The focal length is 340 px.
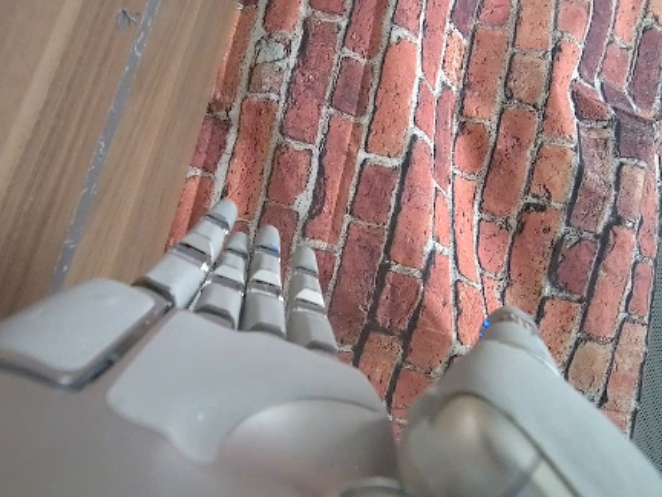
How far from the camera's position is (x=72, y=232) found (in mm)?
212

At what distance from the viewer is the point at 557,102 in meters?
0.64

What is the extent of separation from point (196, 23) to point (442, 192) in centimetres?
42.6

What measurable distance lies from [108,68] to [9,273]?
0.13 m

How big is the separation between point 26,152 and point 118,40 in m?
0.10

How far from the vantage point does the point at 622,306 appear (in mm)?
651

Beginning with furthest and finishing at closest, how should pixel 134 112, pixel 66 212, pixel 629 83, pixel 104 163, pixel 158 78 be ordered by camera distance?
pixel 629 83
pixel 158 78
pixel 134 112
pixel 104 163
pixel 66 212

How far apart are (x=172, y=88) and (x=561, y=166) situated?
62.7cm

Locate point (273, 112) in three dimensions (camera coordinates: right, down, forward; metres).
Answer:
(-0.092, -0.196, 0.529)

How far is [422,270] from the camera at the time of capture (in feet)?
1.77

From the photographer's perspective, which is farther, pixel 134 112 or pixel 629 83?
pixel 629 83

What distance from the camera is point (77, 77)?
0.591 ft

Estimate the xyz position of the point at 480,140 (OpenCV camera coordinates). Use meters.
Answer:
(0.267, -0.181, 0.655)

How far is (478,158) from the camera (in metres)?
0.66

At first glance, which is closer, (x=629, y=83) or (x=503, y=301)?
(x=503, y=301)

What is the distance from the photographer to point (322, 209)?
1.739ft

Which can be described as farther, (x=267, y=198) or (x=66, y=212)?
(x=267, y=198)

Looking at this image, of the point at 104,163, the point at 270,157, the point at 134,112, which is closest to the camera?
the point at 104,163

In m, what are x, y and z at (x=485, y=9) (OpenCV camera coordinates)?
(0.291, -0.423, 0.698)

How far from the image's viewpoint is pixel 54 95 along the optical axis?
0.16 m

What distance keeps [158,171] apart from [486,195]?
21.90 inches

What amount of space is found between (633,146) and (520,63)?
0.23m

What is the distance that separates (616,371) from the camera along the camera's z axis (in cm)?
66.3
